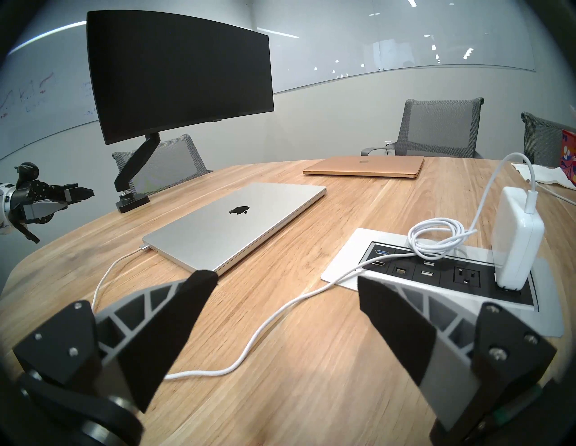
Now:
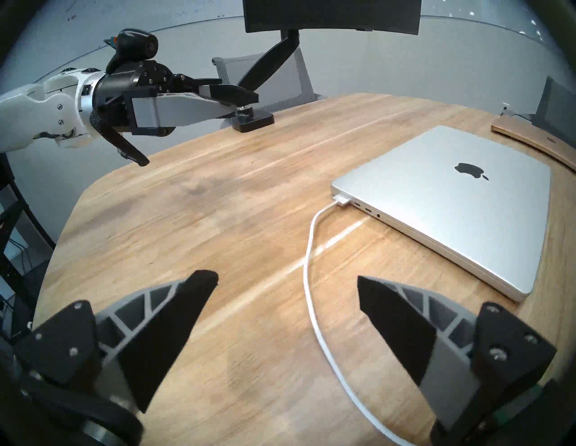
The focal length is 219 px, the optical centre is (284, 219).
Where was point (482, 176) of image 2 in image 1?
[244, 212]
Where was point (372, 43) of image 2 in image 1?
[270, 118]
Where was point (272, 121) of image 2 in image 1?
[147, 201]
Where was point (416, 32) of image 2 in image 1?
[271, 109]
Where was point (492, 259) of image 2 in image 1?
[198, 260]
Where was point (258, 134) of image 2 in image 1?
[133, 212]
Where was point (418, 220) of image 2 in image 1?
[172, 249]
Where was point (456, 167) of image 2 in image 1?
[231, 211]
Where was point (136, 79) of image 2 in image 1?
[27, 193]
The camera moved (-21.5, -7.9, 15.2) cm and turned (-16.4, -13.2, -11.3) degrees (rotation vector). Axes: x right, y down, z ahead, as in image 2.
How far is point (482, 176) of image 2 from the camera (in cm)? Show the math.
Match in image 1: (244, 212)
Lens distortion: too large to triangulate
Estimated depth ≈ 23.7 cm
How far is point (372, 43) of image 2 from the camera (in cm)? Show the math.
Match in image 1: (270, 118)
Lens distortion: too large to triangulate
Estimated depth ≈ 205.0 cm
